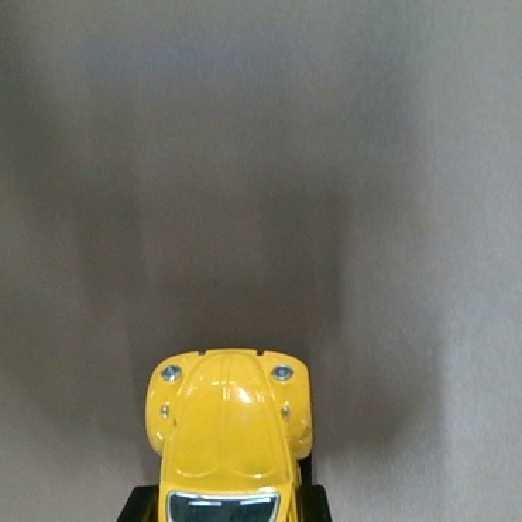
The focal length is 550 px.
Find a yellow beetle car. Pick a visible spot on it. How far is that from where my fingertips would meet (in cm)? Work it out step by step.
Where the fingertips would meet: at (230, 511), depth ≈ 16.4 cm
Yellow beetle car: at (229, 412), depth ≈ 13.5 cm
Ahead = object depth - fingertip depth = 13.5 - 16.4 = -2.9 cm
Right of the fingertips ≈ 0.2 cm
Down from the fingertips ≈ -3.5 cm
Distance = sqrt(ahead^2 + right^2 + down^2) = sqrt((-2.9)^2 + 0.2^2 + (-3.5)^2) = 4.5 cm
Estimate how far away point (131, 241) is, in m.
0.16
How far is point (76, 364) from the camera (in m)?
0.17
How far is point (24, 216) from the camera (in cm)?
16.5
